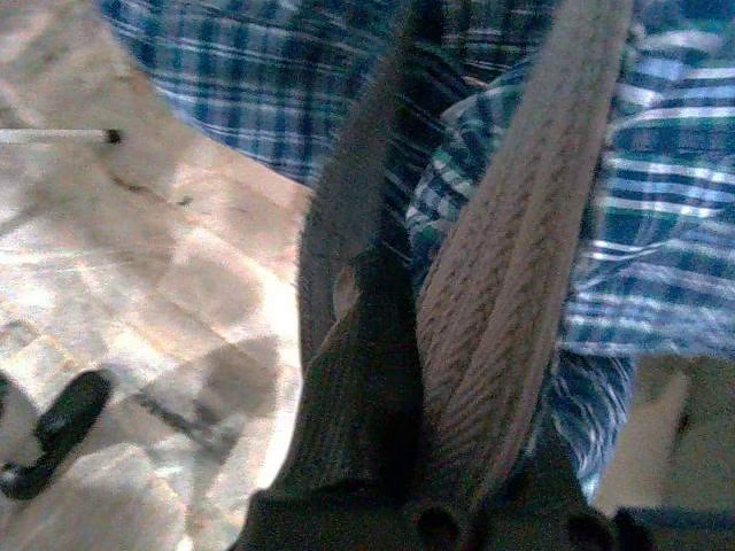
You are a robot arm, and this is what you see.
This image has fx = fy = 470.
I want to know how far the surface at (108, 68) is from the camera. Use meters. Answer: 0.960
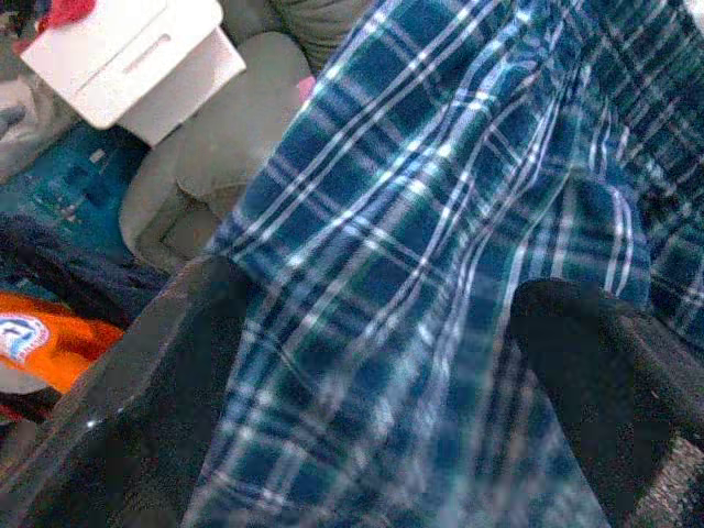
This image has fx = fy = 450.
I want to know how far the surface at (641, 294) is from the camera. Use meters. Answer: 0.112
